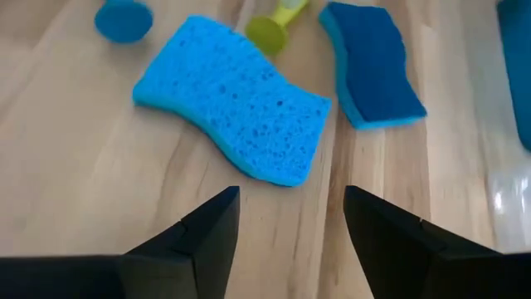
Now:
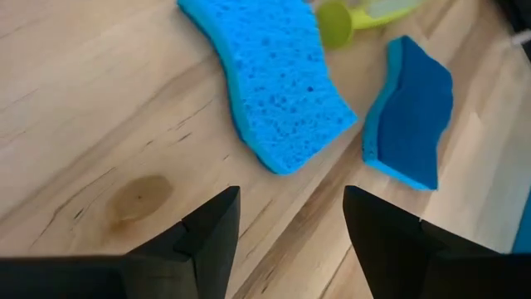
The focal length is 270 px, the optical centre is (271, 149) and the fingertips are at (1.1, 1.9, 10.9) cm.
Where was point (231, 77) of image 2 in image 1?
[214, 135]
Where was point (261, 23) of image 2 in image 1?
[210, 76]
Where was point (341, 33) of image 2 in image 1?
[276, 38]
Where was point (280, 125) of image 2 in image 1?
[274, 149]
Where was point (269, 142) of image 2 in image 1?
[274, 168]
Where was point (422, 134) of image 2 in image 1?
[390, 77]
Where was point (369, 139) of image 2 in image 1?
[349, 109]
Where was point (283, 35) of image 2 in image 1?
[232, 73]
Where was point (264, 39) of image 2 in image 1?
[220, 87]
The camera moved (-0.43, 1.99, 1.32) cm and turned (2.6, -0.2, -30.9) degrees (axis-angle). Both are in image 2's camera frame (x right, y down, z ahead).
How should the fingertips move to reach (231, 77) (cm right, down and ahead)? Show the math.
In image 1: (214, 135)
Lens distortion: small
Without the rotation = (214, 135) rotated by (-2.6, 0.2, 30.9) degrees = (227, 120)
Shift in y = 120 − 77 = 43 px
Pixels from centre = 120 − 149 = -29 px
Depth = (focal length × move down − pixels from centre × move ahead) ÷ shift = (270 × 1.99 − (-29) × 1.32) ÷ 43 = (537.3 − (-38.28)) ÷ 43 = 575.58 ÷ 43 = 13.4 cm
Right of the camera = (x − centre x) × depth ÷ focal length = (231 − 271) × 13.4 ÷ 270 = -2.0 cm
Down from the camera = (y − centre y) × depth ÷ focal length = (77 − 149) × 13.4 ÷ 270 = -3.6 cm
From the fingertips = (right, down, depth) − fingertips = (-2.0, -3.6, 13.4) − (1.1, 1.9, 10.9) = (-3.1, -5.5, 2.5) cm
Between the fingers? no
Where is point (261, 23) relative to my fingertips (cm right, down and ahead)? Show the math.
In image 1: (210, 76)
Lens distortion: small
Without the rotation = (210, 76) rotated by (-2.6, 0.2, 30.9) degrees = (254, 68)
Shift in y = 68 − 23 = 45 px
Pixels from centre = 68 − 149 = -81 px
Depth = (focal length × move down − pixels from centre × move ahead) ÷ shift = (270 × 1.99 − (-81) × 1.32) ÷ 45 = (537.3 − (-106.92)) ÷ 45 = 644.22 ÷ 45 = 14.3 cm
Right of the camera = (x − centre x) × depth ÷ focal length = (261 − 271) × 14.3 ÷ 270 = -0.5 cm
Down from the camera = (y − centre y) × depth ÷ focal length = (23 − 149) × 14.3 ÷ 270 = -6.7 cm
From the fingertips = (right, down, depth) − fingertips = (-0.5, -6.7, 14.3) − (1.1, 1.9, 10.9) = (-1.6, -8.6, 3.4) cm
Between the fingers? no
